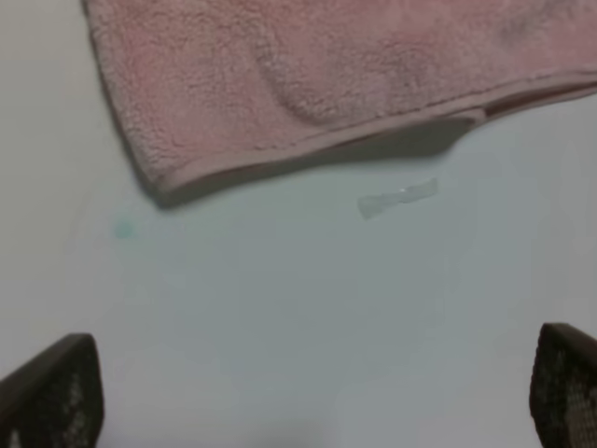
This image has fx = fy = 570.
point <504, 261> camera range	0.294 metres.
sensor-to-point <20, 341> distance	0.221 metres.
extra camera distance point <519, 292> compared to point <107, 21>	0.097 metres.
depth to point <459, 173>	0.277 metres.
